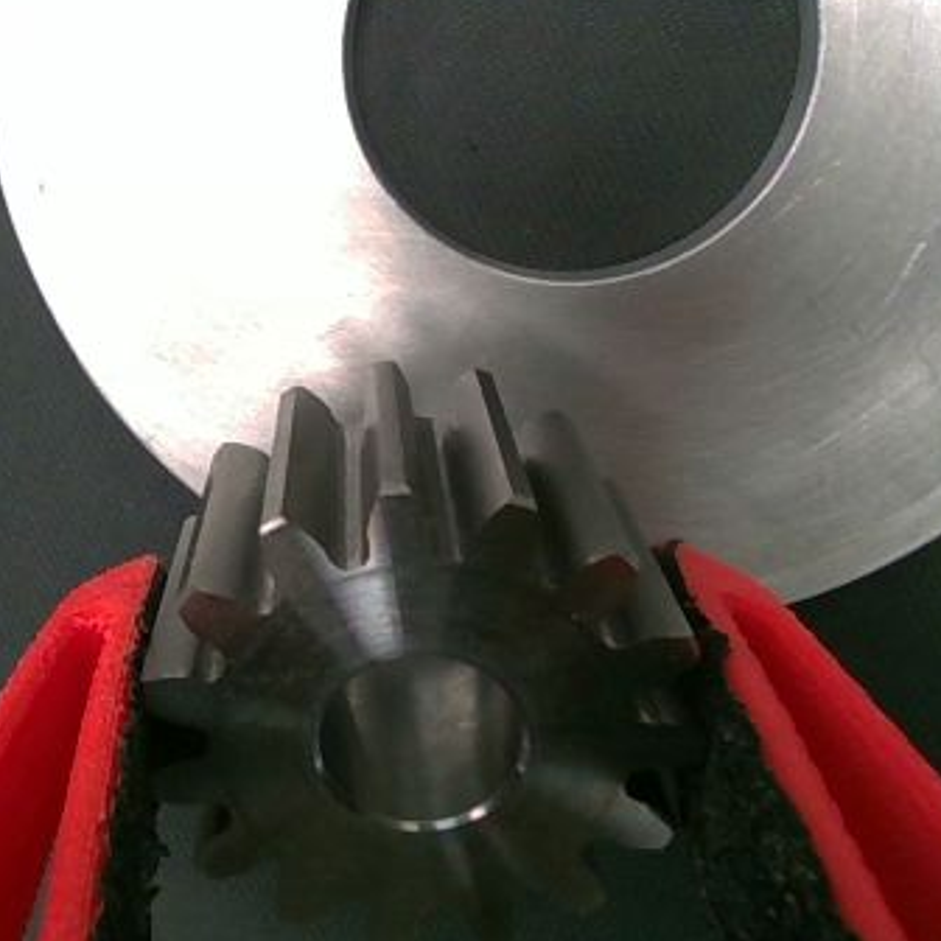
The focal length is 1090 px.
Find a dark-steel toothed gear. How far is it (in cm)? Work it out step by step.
Location: (424, 639)
Edge pixels: (358, 903), (506, 416)
Size in the image = √((506 − 358)² + (903 − 416)²) = 509 px
True size ≈ 3.9 cm
Depth = focal length × true size ÷ size in the image = 1090 × 3.9 ÷ 509 = 8.4 cm
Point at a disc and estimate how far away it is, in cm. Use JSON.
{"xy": [816, 382], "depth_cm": 12.0}
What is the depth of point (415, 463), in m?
0.086
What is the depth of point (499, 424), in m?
0.089
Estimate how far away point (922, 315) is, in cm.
11.7
